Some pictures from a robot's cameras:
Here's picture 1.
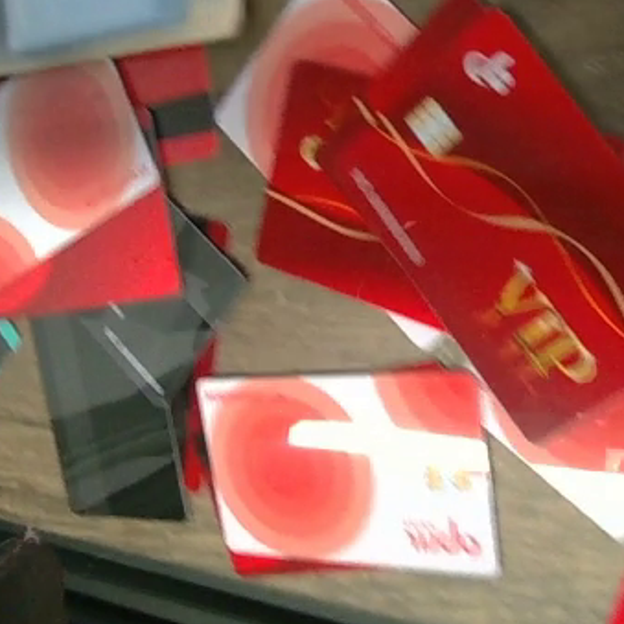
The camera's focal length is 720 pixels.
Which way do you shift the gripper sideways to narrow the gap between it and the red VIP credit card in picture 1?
Right
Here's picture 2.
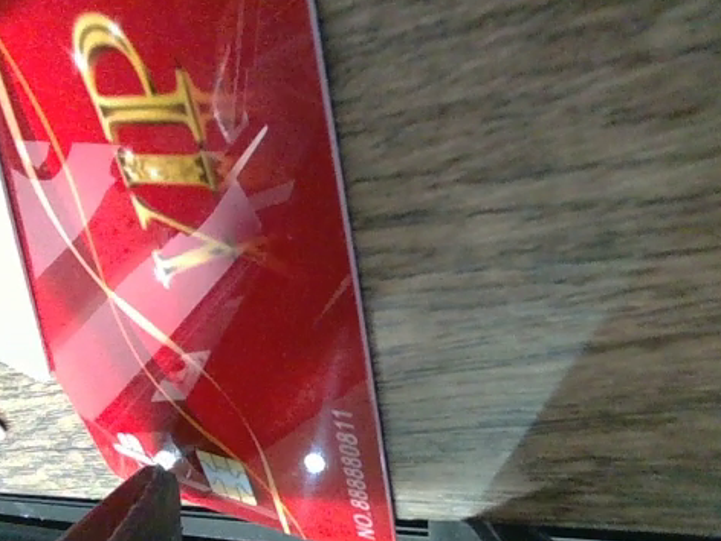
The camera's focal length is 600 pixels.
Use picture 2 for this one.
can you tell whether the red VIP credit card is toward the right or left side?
Left
